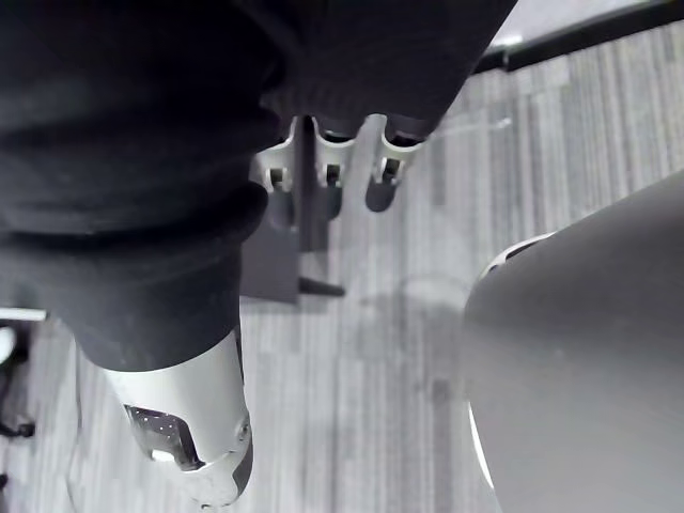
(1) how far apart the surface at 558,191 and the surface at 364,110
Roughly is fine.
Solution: 23 in
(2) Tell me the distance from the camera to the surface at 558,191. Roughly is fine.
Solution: 21 in
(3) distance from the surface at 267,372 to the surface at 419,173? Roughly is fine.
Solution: 22 in
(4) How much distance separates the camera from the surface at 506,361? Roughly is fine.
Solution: 4 in
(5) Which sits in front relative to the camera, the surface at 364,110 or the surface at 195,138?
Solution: the surface at 195,138
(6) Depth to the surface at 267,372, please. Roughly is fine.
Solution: 30 in
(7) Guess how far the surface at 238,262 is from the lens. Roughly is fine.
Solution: 3 in
